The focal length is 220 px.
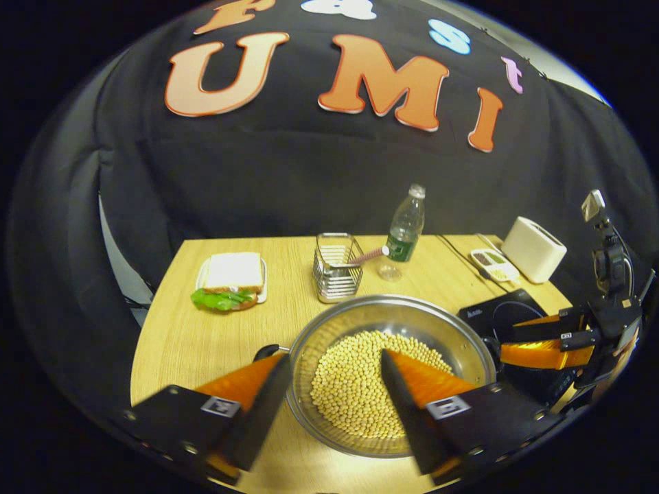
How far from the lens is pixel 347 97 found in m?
0.40

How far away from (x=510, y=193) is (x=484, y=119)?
1.150ft

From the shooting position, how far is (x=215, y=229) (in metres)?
0.59

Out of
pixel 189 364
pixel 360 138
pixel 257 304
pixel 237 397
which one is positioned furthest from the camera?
pixel 360 138

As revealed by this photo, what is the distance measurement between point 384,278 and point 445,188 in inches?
15.53

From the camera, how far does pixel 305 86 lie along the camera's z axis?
0.38 metres

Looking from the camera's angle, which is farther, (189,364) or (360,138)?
(360,138)

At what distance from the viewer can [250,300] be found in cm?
32.3

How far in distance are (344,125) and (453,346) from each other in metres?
0.56

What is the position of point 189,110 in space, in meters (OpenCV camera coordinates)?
(-0.346, -0.383, 0.355)

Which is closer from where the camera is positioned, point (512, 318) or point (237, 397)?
point (237, 397)

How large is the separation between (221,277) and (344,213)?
0.40 meters

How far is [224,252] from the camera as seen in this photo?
480 millimetres

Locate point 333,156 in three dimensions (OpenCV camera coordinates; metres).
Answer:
(0.009, -0.257, 0.508)

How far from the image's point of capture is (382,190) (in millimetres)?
583

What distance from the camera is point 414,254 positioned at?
557mm

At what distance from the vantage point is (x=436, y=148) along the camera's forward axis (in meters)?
0.50

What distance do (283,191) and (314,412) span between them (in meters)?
0.54

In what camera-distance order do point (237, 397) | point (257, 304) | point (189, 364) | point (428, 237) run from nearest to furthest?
point (237, 397) < point (189, 364) < point (257, 304) < point (428, 237)

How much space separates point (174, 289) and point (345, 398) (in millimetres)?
370

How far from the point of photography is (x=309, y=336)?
243 millimetres

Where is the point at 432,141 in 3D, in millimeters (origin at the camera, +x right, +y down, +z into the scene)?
(281, -328, 488)

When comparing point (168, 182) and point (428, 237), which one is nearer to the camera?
point (168, 182)
